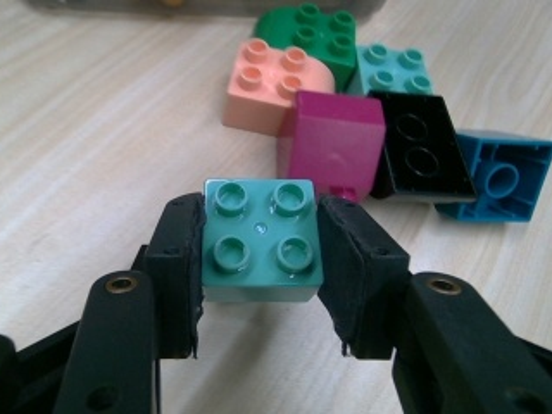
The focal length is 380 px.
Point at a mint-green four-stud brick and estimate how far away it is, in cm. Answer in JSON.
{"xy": [261, 259], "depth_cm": 9.4}
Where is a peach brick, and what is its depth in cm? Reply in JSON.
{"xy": [269, 81], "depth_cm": 15.1}
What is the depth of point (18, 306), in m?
0.119
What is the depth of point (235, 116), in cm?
15.6
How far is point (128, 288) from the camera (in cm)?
7.0
